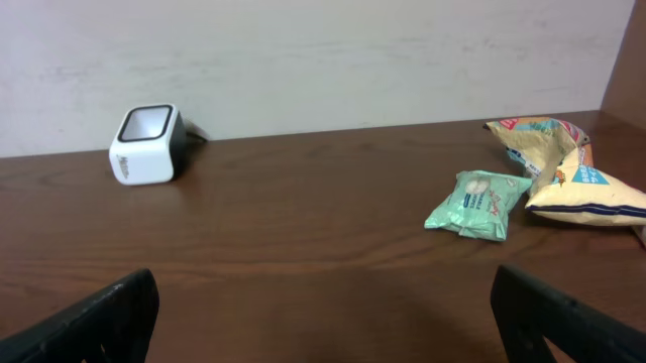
Could you work out how far sideways the hand must move to line up with the mint-green plastic packet at 471,213? (in centimetres) Answer in a sentence.
Answer:
With respect to the gripper tips, the lateral displacement of the mint-green plastic packet at 471,213 is 16.0 cm to the right.
Distance the end effector must still advance to come level with the white boxy plastic scanner at 148,144? (in centimetres) Answer in a sentence.
Answer:
The remaining forward travel before the fingers are even with the white boxy plastic scanner at 148,144 is 36.7 cm.
Is the white boxy plastic scanner at 148,144 found on the right side of the jaws from the camera's view? Return a boolean.
Answer:
false
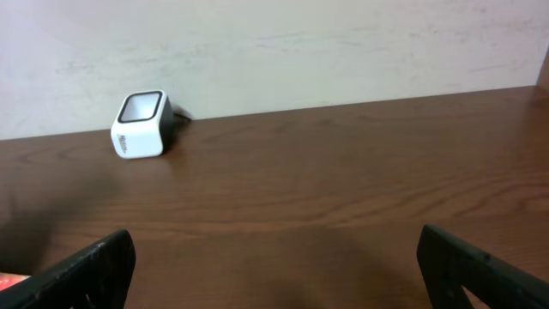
Could you work out how far sideways the hand must move to line up with the white boxy plastic scanner at 141,130? (in centimetres) Answer in a sentence.
Answer:
With respect to the gripper tips, the lateral displacement of the white boxy plastic scanner at 141,130 is 22.1 cm to the left.
Distance the end effector must still advance to come level with the white boxy plastic scanner at 141,130? (in centimetres) Answer in a sentence.
Answer:
The remaining forward travel before the fingers are even with the white boxy plastic scanner at 141,130 is 36.6 cm.
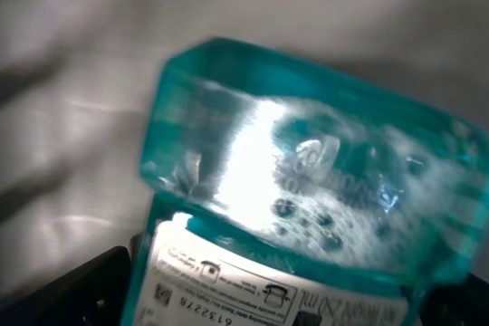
Could you work out how far sideways the hand must move to line up with the bottle at 298,241? (in centimetres) Answer in a sentence.
Answer:
With respect to the gripper tips, the lateral displacement of the bottle at 298,241 is 0.6 cm to the right.
